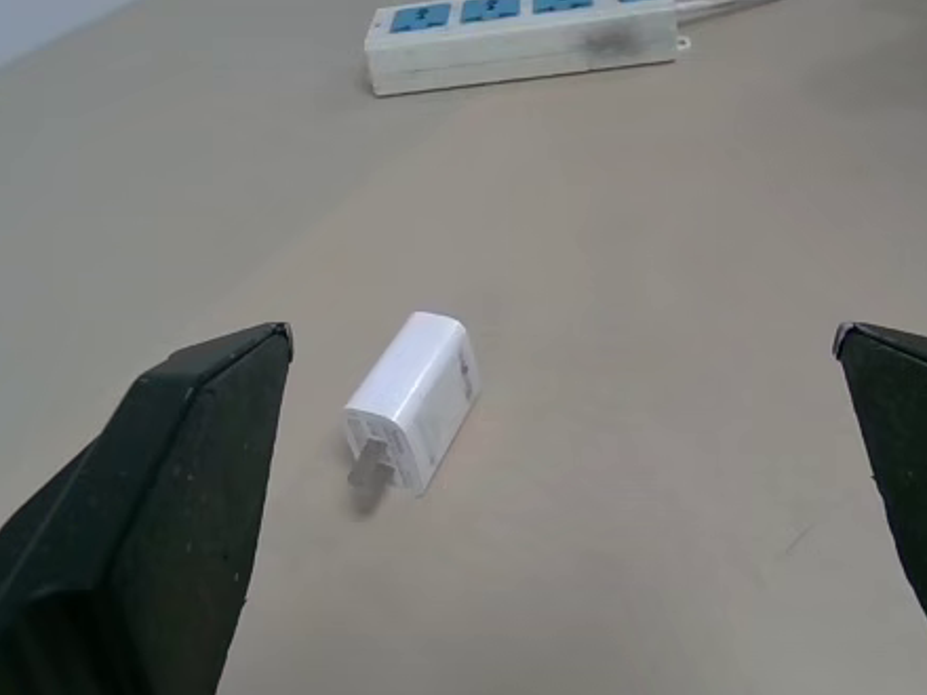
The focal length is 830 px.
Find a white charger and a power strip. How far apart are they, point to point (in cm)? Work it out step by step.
White charger: at (405, 413), depth ≈ 23.8 cm
Power strip: at (616, 22), depth ≈ 43.1 cm
Difference in the image plane ≈ 19.8 cm
Depth difference = 43.1 - 23.8 = 19.3 cm
Distance = √(difference in the image plane² + depth difference²) = √(19.8² + 19.3²) = 27.7 cm
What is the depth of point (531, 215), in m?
0.36
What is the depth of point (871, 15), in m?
0.45
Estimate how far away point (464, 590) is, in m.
0.23
